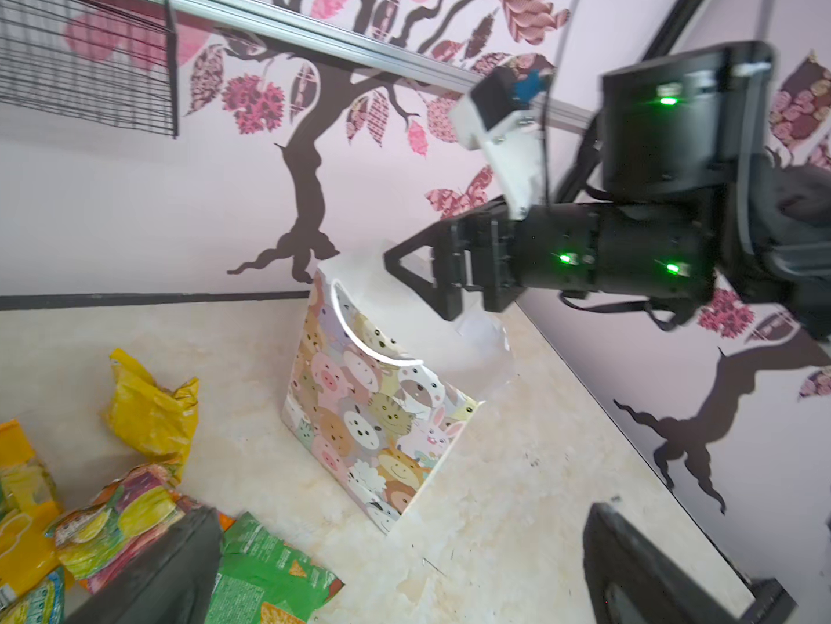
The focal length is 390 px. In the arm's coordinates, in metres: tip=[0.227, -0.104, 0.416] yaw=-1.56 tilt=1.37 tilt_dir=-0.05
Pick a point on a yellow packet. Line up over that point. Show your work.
Yellow packet: at (153, 417)
Where the gripper would land: below the picture
Offset right in the picture: about -0.180 m
Offset up in the picture: about 0.234 m
Picture right, in the arm's axes = (cos(yaw), sin(yaw)) = (cos(-1.56), sin(-1.56)) = (0.011, -1.000)
Picture up, in the arm's axes = (-sin(yaw), cos(yaw)) = (1.000, 0.011)
Move = offset right * picture right + offset up * picture up = -0.180 * (0.011, -1.000) + 0.234 * (1.000, 0.011) = (0.232, 0.183) m
New position = tip + move = (0.227, -0.104) + (0.232, 0.183) = (0.459, 0.079) m
Distance to move = sqrt(0.232^2 + 0.183^2) = 0.295 m
Already lined up (within 0.02 m)? 0.295 >= 0.02, so no
